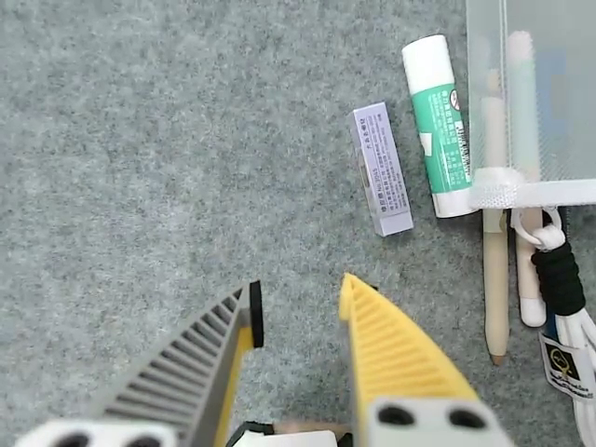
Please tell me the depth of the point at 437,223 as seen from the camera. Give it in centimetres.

20.9 cm

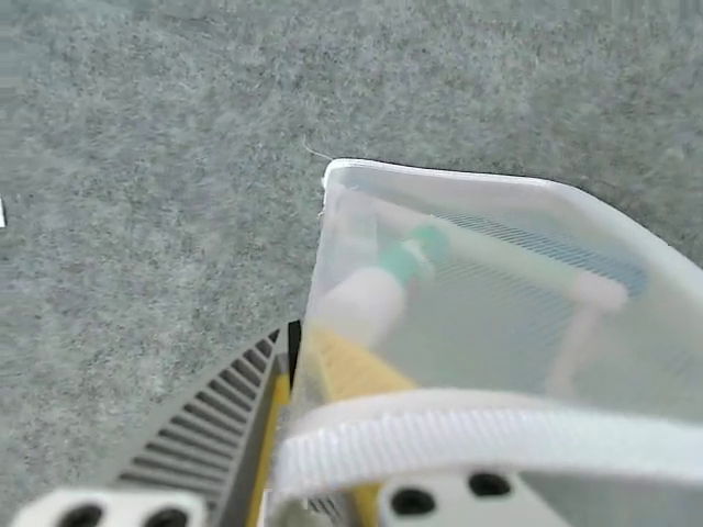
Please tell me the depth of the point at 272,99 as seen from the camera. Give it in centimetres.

25.4 cm

